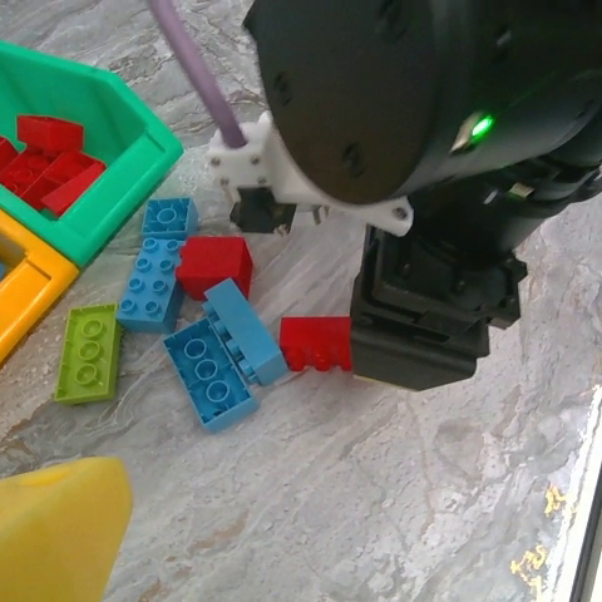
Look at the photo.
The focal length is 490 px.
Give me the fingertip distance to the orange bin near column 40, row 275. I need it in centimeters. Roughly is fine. 30 centimeters
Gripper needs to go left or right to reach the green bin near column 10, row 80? left
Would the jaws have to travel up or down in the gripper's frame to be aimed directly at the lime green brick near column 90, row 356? down
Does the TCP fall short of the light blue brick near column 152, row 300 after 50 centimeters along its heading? no
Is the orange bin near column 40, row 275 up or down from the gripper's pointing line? down
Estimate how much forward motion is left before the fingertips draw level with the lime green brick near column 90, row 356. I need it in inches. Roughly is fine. 7 inches
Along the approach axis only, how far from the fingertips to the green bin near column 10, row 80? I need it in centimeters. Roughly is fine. 34 centimeters
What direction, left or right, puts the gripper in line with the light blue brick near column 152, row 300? left
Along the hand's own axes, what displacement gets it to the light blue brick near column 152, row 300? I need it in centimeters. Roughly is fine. left by 14 centimeters; down by 6 centimeters; forward by 21 centimeters
